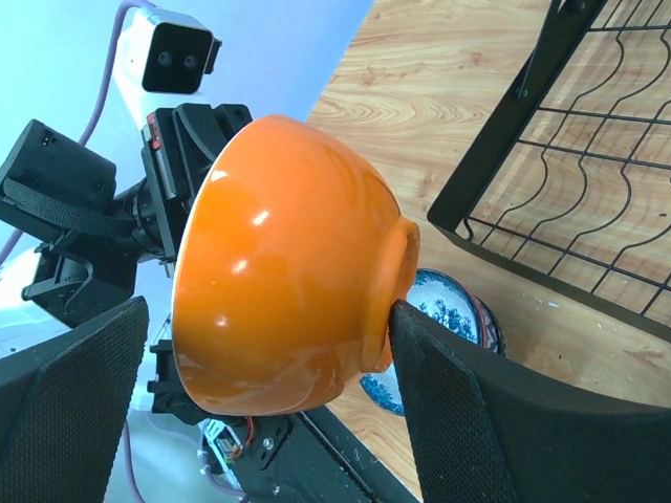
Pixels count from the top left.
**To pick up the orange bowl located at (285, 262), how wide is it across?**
approximately 0.066 meters

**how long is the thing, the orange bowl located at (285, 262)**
approximately 0.098 meters

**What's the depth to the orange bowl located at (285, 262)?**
approximately 0.129 meters

